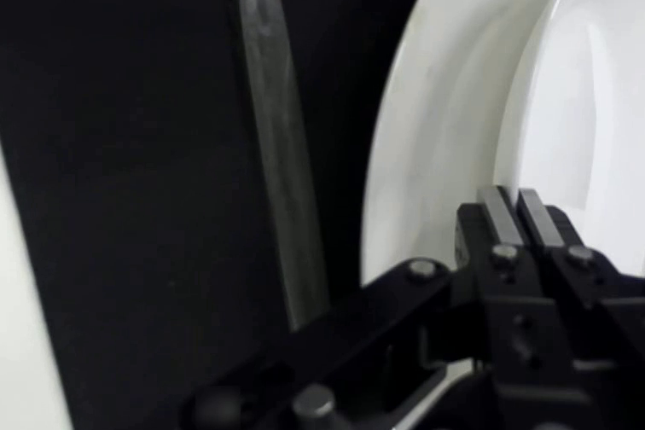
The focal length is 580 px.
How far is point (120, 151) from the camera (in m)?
0.13
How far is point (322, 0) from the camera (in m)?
0.17
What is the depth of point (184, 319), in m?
0.14
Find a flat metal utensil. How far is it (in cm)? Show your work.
Pixel: (283, 148)
Endpoints: (259, 153), (307, 145)
Span in pixels = √((307 - 259)² + (153 - 145)²) = 49 px
Real span ≈ 1.4 cm
Distance from the camera = focal length × real span / span in pixels = 580 × 1.4 / 49 = 16.6 cm
